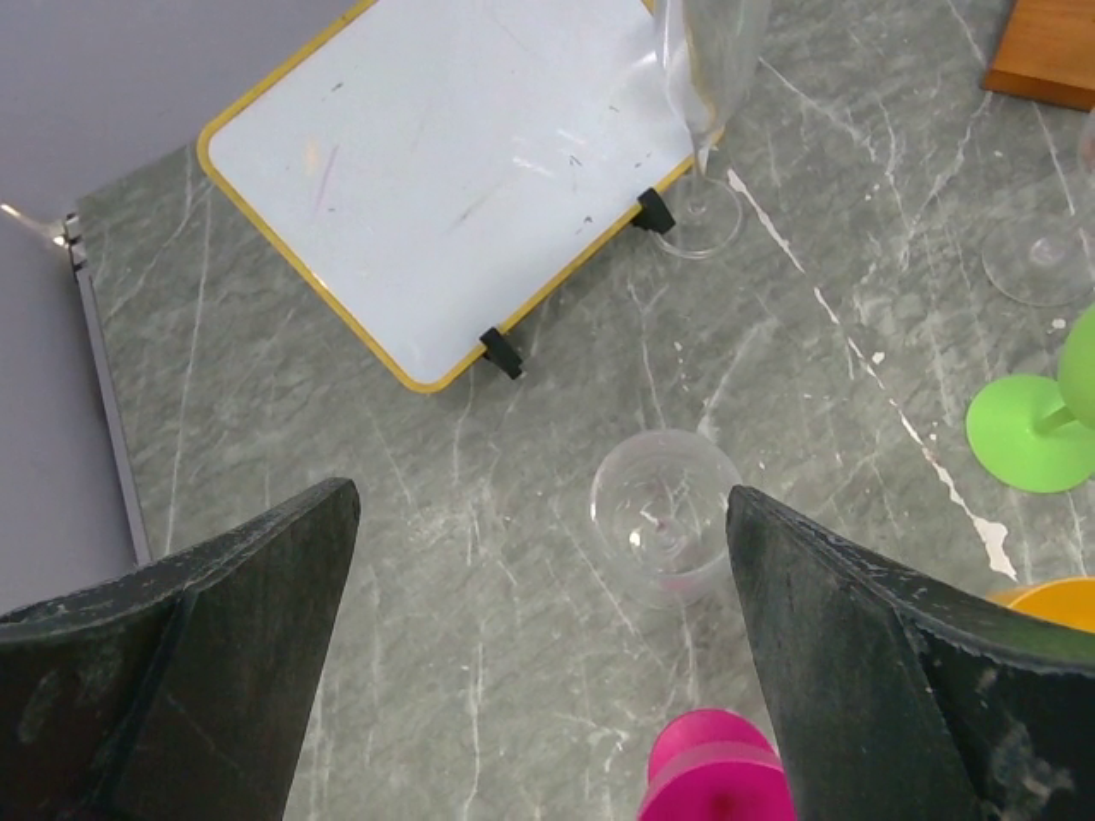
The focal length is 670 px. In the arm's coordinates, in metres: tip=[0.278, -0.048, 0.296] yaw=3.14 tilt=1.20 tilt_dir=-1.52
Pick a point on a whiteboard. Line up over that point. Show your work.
Whiteboard: pixel (447, 153)
Spot straight below the gripper: (624, 592)
Error right in the picture ≈ -0.099 m
Error up in the picture ≈ 0.270 m
Picture right, in the arm's axes = (cos(yaw), sin(yaw)) = (cos(3.14), sin(3.14)) = (-1.000, 0.002)
Picture up, in the arm's axes = (-sin(yaw), cos(yaw)) = (-0.002, -1.000)
Move = error right · picture right + error up · picture up = -0.099 · (-1.000, 0.002) + 0.270 · (-0.002, -1.000) = (0.098, -0.270) m
New position = tip + move = (0.278, -0.048) + (0.098, -0.270) = (0.376, -0.318) m
Distance to move = √(0.098² + (-0.270)²) = 0.287 m
Already lined up (within 0.02 m)? 0.287 ≥ 0.02, so no
